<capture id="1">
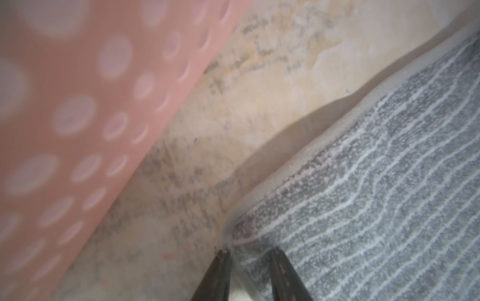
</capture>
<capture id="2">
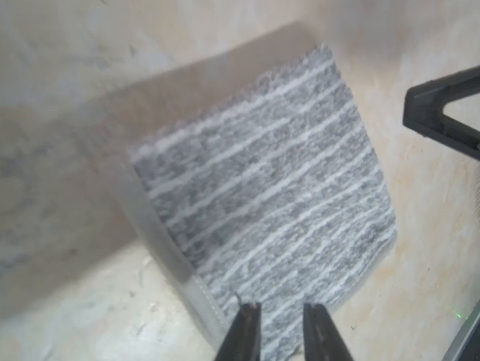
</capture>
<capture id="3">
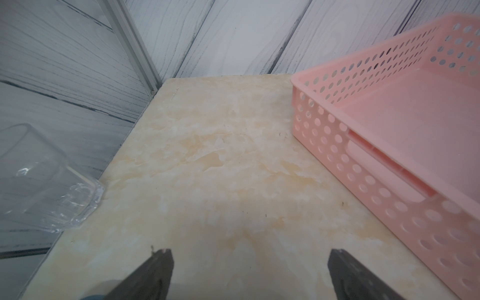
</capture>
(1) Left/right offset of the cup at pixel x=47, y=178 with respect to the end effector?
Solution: Left: 0.201 m.
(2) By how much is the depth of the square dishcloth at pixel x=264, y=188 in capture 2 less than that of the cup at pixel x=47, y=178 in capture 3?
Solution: 0.048 m.
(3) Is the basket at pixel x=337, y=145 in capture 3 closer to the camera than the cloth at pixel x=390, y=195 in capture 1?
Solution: No.
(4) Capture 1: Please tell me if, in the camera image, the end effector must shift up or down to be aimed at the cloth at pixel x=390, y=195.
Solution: Up.
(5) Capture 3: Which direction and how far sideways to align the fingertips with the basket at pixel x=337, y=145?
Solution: Right: 0.098 m.
